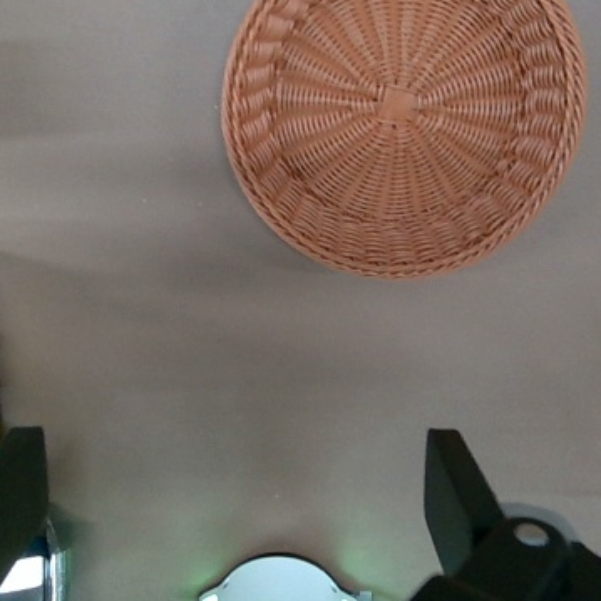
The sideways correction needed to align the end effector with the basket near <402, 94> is 113 millimeters right.
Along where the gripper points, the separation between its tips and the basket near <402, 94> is 420 millimeters.
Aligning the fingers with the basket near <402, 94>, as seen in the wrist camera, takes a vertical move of 103 millimeters up.
